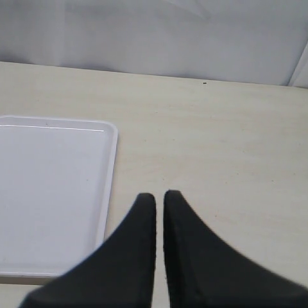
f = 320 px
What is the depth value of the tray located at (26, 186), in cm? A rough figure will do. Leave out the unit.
38
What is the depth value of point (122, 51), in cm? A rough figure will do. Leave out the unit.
64
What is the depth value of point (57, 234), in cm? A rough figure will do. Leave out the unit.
33
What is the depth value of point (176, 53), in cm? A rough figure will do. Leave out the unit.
64
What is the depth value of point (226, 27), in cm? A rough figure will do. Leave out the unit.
59
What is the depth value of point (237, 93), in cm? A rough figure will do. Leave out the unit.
63
